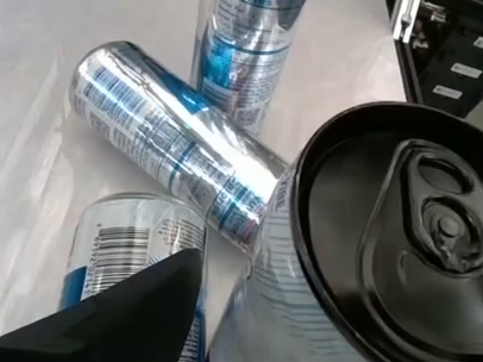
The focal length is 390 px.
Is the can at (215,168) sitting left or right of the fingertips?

left

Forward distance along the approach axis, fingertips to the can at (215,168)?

3.3 in

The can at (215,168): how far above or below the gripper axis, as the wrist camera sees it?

up: 0.2 in

